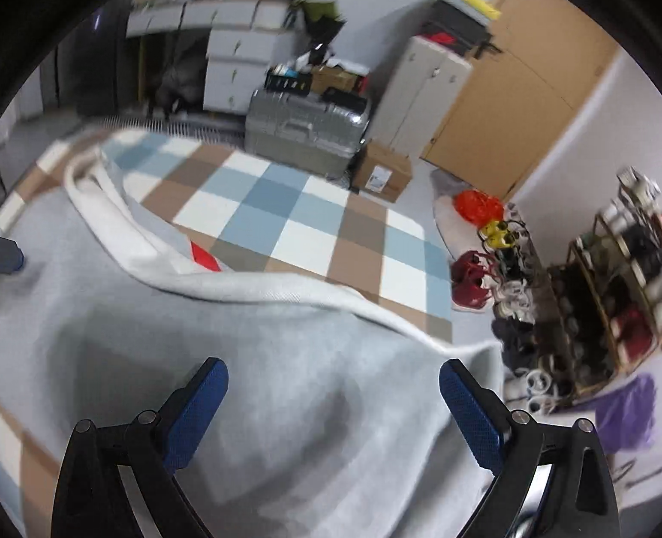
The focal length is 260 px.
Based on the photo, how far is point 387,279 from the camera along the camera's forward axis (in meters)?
0.303

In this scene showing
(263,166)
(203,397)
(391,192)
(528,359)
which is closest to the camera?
(203,397)

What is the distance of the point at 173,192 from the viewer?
0.893 ft

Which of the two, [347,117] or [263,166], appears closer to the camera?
[263,166]

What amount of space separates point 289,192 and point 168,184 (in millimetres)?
163

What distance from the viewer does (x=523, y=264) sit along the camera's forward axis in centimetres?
110.3

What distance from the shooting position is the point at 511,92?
40.53 inches

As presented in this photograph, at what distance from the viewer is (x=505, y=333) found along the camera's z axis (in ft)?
2.839

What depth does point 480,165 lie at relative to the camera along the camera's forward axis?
1.487m

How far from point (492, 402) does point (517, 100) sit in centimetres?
181.5

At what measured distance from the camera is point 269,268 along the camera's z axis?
0.262 m

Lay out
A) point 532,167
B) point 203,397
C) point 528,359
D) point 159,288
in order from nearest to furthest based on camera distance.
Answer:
point 203,397 → point 159,288 → point 528,359 → point 532,167

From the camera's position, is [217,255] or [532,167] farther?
[532,167]

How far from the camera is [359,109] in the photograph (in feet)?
2.790

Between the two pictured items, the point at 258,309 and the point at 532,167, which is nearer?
the point at 258,309

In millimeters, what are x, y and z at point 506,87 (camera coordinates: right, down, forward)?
(1022, -1095, 1017)

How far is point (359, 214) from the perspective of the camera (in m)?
0.353

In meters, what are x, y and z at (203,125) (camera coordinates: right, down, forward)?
(-0.634, -0.720, 1.061)

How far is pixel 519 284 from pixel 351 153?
0.912 m

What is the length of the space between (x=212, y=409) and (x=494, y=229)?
4.638 feet

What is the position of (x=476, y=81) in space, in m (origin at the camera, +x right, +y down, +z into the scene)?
(0.827, -1.099, 1.056)

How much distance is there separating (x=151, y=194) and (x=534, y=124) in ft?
6.401
